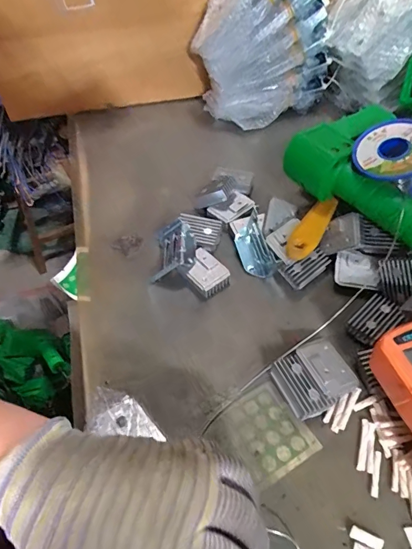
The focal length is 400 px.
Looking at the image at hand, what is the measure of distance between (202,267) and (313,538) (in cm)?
22.3

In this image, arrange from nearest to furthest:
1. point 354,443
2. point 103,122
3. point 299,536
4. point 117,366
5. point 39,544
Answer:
point 39,544 → point 299,536 → point 354,443 → point 117,366 → point 103,122

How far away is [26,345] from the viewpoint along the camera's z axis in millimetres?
952

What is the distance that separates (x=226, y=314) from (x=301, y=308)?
69 millimetres

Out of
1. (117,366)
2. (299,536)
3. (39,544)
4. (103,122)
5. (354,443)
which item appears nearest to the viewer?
(39,544)

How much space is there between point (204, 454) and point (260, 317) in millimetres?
148

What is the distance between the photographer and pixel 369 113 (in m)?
0.401

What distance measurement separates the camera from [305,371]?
30.6 centimetres

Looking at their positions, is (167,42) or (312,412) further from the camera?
(167,42)

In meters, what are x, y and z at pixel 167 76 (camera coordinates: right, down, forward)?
(-0.060, -0.309, 0.626)

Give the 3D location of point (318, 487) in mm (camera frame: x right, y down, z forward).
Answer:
(77, 145, 273)

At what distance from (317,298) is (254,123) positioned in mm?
293

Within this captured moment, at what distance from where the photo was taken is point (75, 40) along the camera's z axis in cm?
51.2

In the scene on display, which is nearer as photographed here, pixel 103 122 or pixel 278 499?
pixel 278 499

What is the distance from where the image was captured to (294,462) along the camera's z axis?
0.929 ft

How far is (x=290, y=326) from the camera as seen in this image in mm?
351

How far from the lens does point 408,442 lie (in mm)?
284

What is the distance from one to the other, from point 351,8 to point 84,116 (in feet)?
1.217

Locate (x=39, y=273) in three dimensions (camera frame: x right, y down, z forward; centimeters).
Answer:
(-56.2, -0.4, 135.6)

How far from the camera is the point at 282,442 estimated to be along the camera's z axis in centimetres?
29.1

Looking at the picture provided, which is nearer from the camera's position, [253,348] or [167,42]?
[253,348]

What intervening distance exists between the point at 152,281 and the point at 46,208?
1.267 metres

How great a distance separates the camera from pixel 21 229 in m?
1.556
